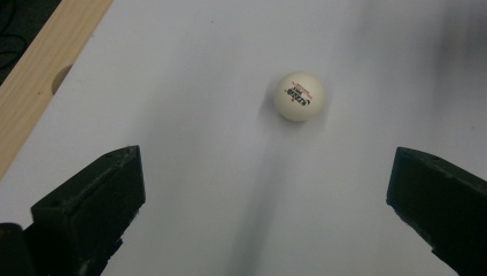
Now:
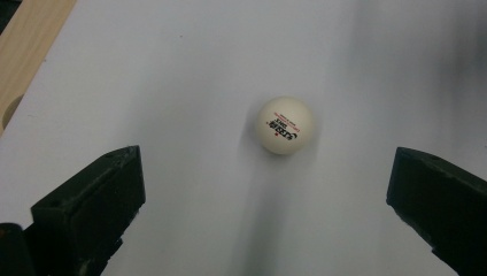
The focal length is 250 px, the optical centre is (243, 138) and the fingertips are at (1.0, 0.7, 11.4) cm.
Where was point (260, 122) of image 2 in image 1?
[279, 90]
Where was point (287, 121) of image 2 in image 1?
[302, 89]
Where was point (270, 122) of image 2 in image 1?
[288, 89]
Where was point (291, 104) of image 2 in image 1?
[305, 77]
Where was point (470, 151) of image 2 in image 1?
[459, 130]
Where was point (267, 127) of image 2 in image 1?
[285, 94]
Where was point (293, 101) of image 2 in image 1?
[307, 75]
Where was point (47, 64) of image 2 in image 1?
[94, 40]
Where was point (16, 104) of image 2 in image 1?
[64, 73]
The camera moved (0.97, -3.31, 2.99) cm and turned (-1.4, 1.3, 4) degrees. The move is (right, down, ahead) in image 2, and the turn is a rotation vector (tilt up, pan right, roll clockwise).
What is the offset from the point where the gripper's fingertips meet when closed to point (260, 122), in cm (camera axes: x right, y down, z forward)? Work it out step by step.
Same point in image 1: (279, 90)
Lens distortion: small
Corrected for the turn = (279, 90) rotated by (1.4, -1.3, -4) degrees = (270, 82)
Parallax in y = 82 − 122 = -40 px
Pixels from centre = 82 − 138 = -56 px
Depth = (focal length × move down − pixels from centre × move ahead) ÷ parallax = (250 × (-3.31) − (-56) × 2.99) ÷ (-40) = (-827.5 − (-167.44)) ÷ (-40) = -660.06 ÷ (-40) = 16.5 cm
Right of the camera = (x − centre x) × depth ÷ focal length = (260 − 243) × 16.5 ÷ 250 = 1.1 cm
Down from the camera = (y − centre y) × depth ÷ focal length = (122 − 138) × 16.5 ÷ 250 = -1.1 cm
From the fingertips = (right, down, depth) − fingertips = (1.1, -1.1, 16.5) − (1.0, 0.7, 11.4) = (0.1, -1.8, 5.1) cm
Between the fingers? no
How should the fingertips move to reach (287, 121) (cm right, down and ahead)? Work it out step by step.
Same point in image 1: (302, 89)
Lens distortion: small
Corrected for the turn = (302, 89) rotated by (1.4, -1.3, -4) degrees = (293, 79)
Parallax in y = 79 − 121 = -42 px
Pixels from centre = 79 − 138 = -59 px
Depth = (focal length × move down − pixels from centre × move ahead) ÷ parallax = (250 × (-3.31) − (-59) × 2.99) ÷ (-42) = (-827.5 − (-176.41)) ÷ (-42) = -651.09 ÷ (-42) = 15.5 cm
Right of the camera = (x − centre x) × depth ÷ focal length = (287 − 243) × 15.5 ÷ 250 = 2.7 cm
Down from the camera = (y − centre y) × depth ÷ focal length = (121 − 138) × 15.5 ÷ 250 = -1.1 cm
From the fingertips = (right, down, depth) − fingertips = (2.7, -1.1, 15.5) − (1.0, 0.7, 11.4) = (1.7, -1.8, 4.1) cm
Between the fingers? no
